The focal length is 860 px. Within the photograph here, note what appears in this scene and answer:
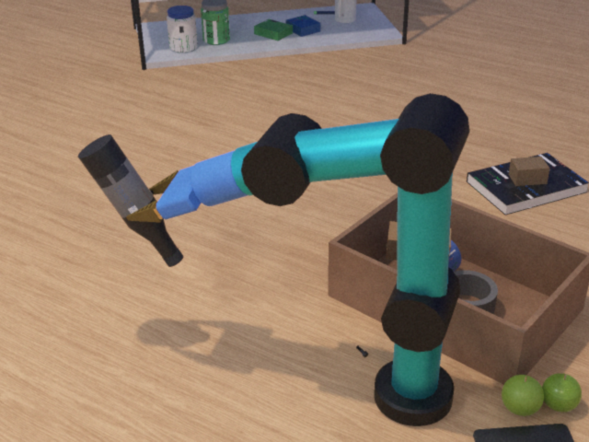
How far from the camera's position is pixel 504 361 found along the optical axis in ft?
4.48

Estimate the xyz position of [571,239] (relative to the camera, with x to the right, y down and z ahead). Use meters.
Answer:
(0.555, 0.038, 1.722)

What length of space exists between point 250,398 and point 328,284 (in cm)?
28.9

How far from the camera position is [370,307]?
4.991ft

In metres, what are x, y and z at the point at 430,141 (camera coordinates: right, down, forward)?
(0.166, -0.097, 1.054)

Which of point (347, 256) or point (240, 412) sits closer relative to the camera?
point (240, 412)

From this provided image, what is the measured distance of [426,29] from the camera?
104.84 inches

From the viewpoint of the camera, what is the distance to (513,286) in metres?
1.59

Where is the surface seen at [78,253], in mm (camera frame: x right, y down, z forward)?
(-424, 64, 1703)

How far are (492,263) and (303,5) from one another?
4.913ft

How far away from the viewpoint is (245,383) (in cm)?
140.0

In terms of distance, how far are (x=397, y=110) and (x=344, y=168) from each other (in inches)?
43.16

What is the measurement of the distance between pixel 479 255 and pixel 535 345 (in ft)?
0.94

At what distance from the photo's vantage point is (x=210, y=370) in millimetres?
1426

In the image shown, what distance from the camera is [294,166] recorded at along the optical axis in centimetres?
115.5

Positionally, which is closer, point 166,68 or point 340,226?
point 340,226

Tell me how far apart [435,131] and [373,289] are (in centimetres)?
49.9

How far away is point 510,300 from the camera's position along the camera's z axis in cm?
156.2

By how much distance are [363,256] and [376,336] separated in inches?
5.56

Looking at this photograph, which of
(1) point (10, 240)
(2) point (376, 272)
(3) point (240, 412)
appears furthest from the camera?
(1) point (10, 240)

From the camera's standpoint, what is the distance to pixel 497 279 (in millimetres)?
1614

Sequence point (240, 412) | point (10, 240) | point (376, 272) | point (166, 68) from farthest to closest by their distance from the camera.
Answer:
1. point (166, 68)
2. point (10, 240)
3. point (376, 272)
4. point (240, 412)
